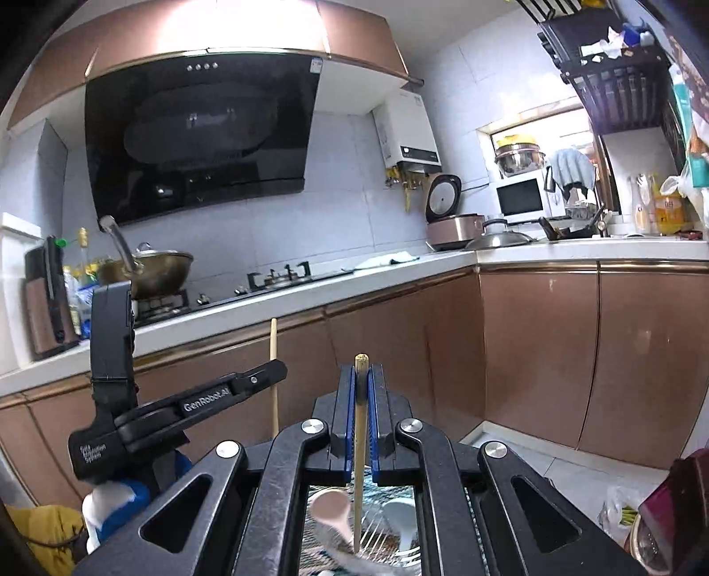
Tell me the distance from the viewpoint to the white microwave at (521, 195).
112.7 centimetres

Estimate depth: point (375, 361).
69.6 centimetres

What's the straight distance from the white microwave at (521, 195) over to the rice cooker at (452, 221)?
40.0 centimetres

Camera distance of the gas hob at (274, 276)?
86.5 centimetres

Range to the rice cooker at (452, 221)?
127.1 centimetres

Farther one, the black range hood at (200, 137) or the wok at (155, 266)?
The black range hood

I'd like to know the distance between the wok at (155, 266) and the gas hob at (274, 276).
40.0 centimetres

